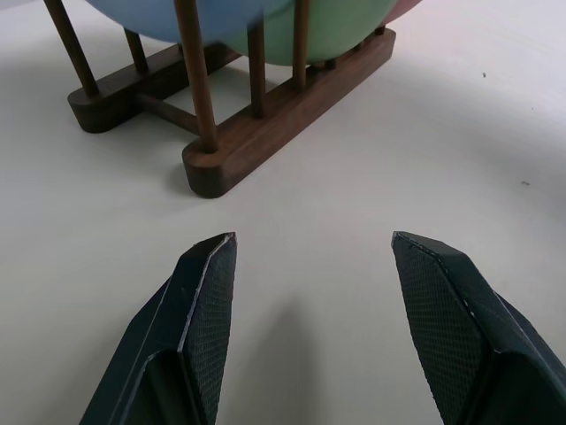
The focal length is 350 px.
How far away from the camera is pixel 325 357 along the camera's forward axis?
4.73 inches

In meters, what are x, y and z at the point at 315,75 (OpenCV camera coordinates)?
(0.020, -0.089, 0.224)

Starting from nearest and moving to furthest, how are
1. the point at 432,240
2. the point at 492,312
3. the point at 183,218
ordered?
the point at 492,312, the point at 432,240, the point at 183,218

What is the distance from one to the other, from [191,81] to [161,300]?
10.9cm

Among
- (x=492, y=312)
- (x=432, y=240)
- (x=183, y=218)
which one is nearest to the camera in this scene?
(x=492, y=312)

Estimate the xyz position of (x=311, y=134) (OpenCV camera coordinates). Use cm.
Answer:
(1.8, -5.1, 22.1)

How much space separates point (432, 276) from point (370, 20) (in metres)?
0.164

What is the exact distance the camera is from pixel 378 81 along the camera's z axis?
26.7cm

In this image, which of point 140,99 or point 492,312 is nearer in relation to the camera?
point 492,312

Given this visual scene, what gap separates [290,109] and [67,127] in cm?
15.1

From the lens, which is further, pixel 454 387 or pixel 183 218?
pixel 183 218

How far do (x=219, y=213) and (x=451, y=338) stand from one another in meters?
0.127

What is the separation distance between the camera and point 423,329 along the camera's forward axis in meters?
0.084

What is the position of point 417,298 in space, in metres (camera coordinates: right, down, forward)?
(0.033, 0.021, 0.087)

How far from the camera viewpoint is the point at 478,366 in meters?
0.061

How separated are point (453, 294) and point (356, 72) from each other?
0.715 feet

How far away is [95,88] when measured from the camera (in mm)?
210

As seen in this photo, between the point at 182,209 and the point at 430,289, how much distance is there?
0.132m

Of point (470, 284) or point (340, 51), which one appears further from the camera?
point (340, 51)

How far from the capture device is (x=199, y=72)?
0.474 feet

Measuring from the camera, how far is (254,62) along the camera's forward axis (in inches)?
6.70

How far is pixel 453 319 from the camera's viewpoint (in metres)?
0.068

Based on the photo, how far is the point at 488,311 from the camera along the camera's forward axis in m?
0.064
